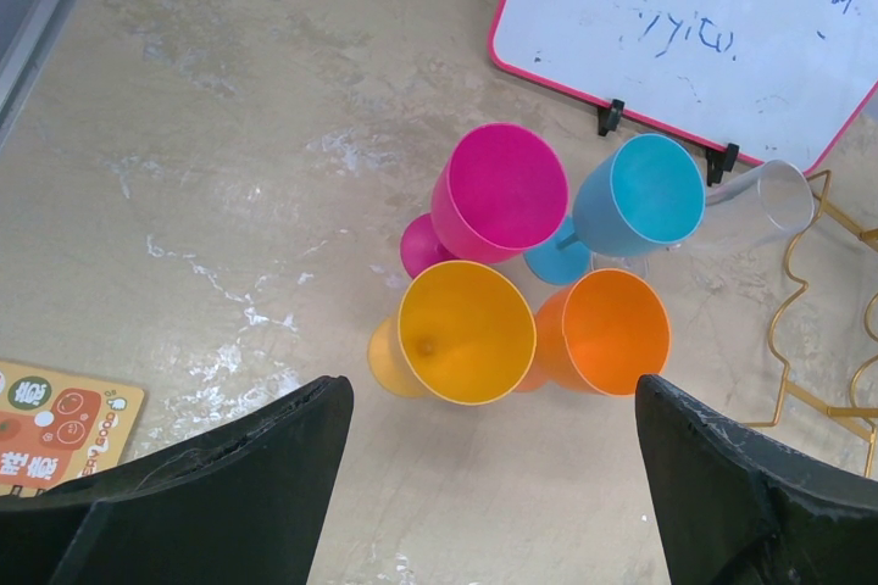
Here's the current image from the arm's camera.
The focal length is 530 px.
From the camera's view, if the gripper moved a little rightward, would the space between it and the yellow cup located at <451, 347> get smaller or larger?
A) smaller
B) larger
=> B
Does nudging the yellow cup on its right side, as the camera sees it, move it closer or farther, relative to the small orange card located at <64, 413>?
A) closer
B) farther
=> A
